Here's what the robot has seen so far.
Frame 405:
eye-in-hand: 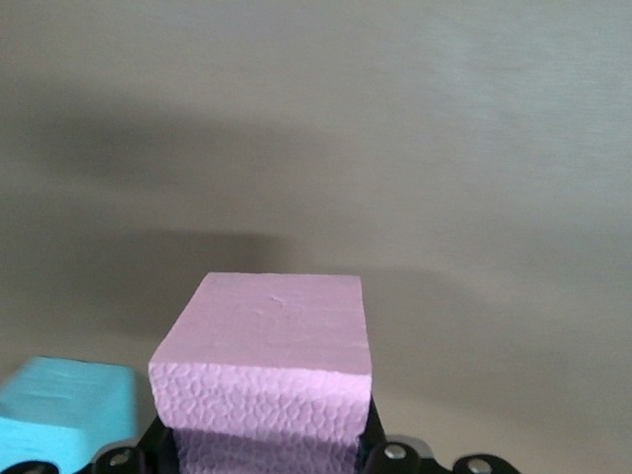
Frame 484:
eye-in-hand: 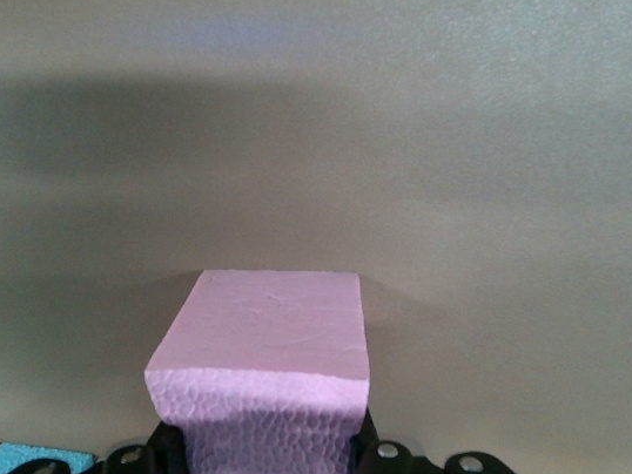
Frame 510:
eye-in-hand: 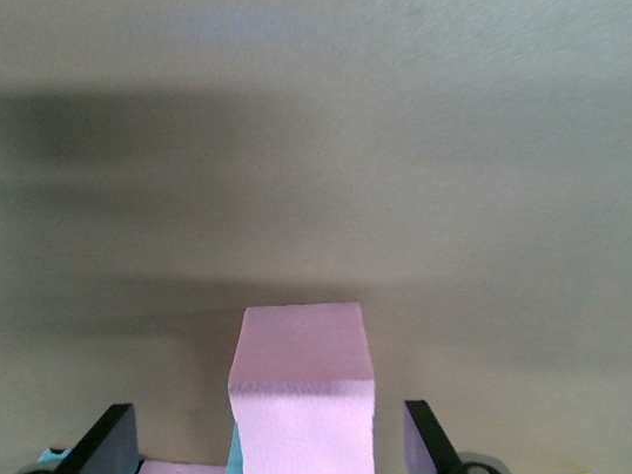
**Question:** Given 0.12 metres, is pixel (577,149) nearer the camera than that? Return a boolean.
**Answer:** False

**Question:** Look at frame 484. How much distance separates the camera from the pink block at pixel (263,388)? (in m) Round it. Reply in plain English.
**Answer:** The pink block at pixel (263,388) sits about 0.11 metres away.

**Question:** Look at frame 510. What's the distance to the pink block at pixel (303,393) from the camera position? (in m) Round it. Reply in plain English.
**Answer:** The camera is 0.18 metres from the pink block at pixel (303,393).

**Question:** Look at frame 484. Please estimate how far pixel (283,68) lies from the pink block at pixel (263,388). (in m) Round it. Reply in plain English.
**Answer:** 0.10 metres

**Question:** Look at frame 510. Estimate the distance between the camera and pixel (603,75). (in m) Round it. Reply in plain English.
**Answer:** The camera is 0.20 metres from pixel (603,75).

